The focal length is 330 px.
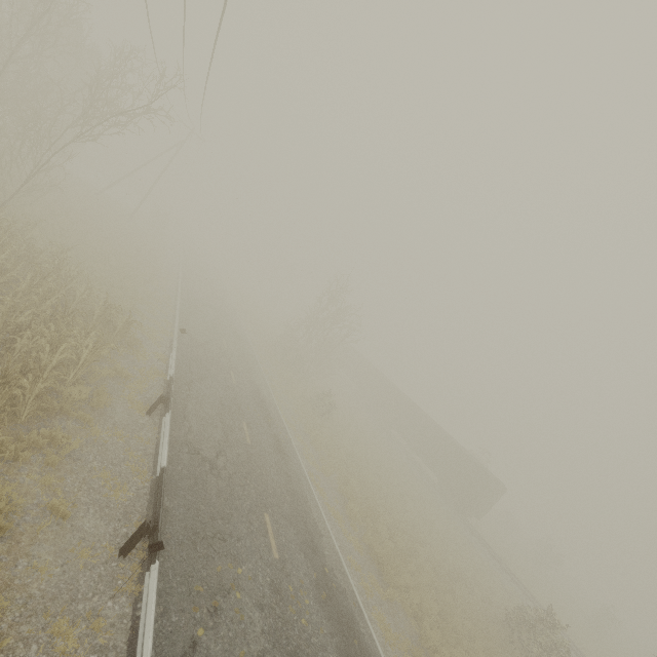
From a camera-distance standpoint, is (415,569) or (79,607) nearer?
(79,607)

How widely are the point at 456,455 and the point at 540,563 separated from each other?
20.7m

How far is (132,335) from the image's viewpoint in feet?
46.0

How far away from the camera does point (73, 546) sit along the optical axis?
6.27 metres

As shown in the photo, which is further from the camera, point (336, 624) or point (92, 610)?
point (336, 624)

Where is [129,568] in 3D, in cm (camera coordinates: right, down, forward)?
(-402, 485, 664)

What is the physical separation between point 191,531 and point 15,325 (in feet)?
22.8

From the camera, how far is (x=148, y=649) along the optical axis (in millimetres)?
4949

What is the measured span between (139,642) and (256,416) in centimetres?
1154

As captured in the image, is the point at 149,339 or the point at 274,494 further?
the point at 149,339

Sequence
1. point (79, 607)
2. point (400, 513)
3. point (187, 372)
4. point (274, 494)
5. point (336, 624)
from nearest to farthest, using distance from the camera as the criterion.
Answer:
point (79, 607), point (336, 624), point (274, 494), point (187, 372), point (400, 513)

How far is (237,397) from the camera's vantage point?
55.5 ft

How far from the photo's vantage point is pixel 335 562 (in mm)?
11484

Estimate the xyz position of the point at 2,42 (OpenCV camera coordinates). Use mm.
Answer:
(-15278, -13401, 15398)

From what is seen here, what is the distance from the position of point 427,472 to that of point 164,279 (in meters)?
34.8

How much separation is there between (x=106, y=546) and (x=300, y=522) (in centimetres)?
675

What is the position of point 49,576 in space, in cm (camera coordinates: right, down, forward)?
(-477, 424, 562)

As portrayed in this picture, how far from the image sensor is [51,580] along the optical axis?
5613mm

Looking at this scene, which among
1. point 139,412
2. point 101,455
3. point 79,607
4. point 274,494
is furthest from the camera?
point 274,494
